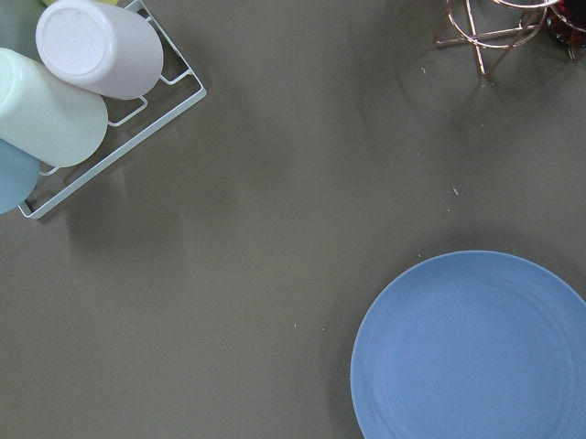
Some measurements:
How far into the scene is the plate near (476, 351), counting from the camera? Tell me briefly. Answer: The depth of the plate near (476, 351) is 39.2 centimetres.
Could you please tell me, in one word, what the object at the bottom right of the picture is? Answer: Plate
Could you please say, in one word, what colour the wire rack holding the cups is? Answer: White
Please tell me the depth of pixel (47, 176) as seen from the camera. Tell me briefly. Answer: The camera is separated from pixel (47, 176) by 45.1 centimetres.
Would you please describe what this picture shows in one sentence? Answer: A grey surface is seen from above, with a round blue plate at the lower right, pastel-coloured cups on a white rack at the upper left, and part of a copper-coloured wire stand at the upper right.
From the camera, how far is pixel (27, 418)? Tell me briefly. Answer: The image puts pixel (27, 418) at a depth of 42.3 centimetres.
